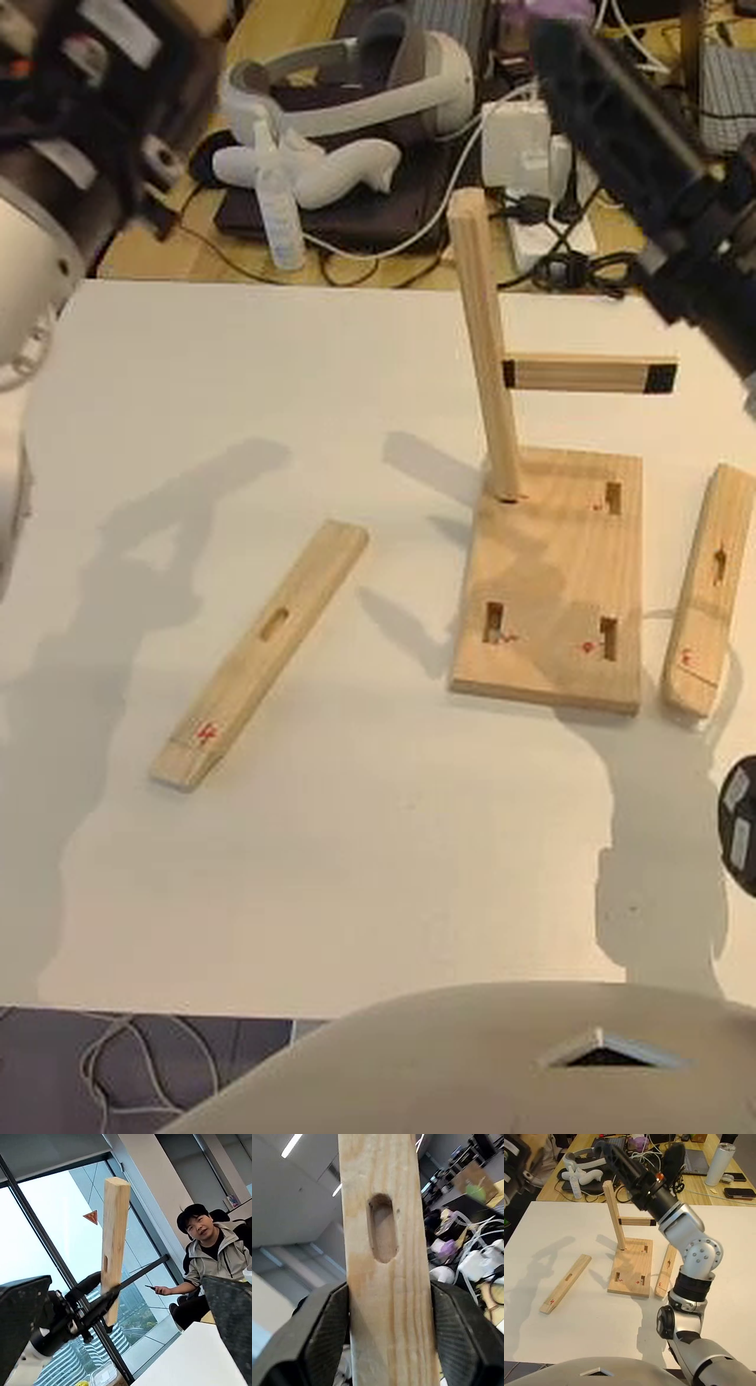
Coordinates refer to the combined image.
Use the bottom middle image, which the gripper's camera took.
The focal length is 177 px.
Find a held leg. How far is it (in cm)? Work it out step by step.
Position in the image: (385, 1222)
Endpoints: (347, 1277), (427, 1272)
Size in the image = sqrt((427 - 347)^2 + (1277 - 1272)^2) = 80 px
Actual size ≈ 3.9 cm
Depth = focal length * actual size / size in the image = 177 * 3.9 / 80 = 8.6 cm
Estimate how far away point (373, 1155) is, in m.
0.09
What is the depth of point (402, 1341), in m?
0.08
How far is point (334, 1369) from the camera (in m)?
0.07
